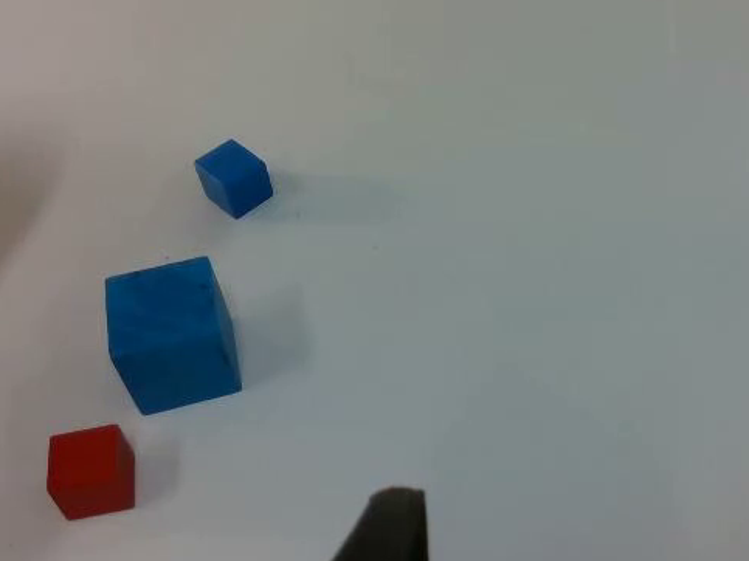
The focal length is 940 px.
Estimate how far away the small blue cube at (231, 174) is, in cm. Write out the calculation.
True size ≈ 4.0 cm
Edges: (214, 147), (254, 208)
Apparent size = √((254 - 214)² + (208 - 147)²) = 73 px
Distance = focal length · true size / apparent size = 940 · 4.0 / 73 = 51.5 cm
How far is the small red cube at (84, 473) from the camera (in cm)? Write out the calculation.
True size ≈ 3.8 cm
Edges: (47, 481), (135, 464)
Apparent size = √((135 - 47)² + (481 - 464)²) = 90 px
Distance = focal length · true size / apparent size = 940 · 3.8 / 90 = 39.7 cm
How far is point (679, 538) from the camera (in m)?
0.413
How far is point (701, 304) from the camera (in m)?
0.498
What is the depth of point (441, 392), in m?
0.465
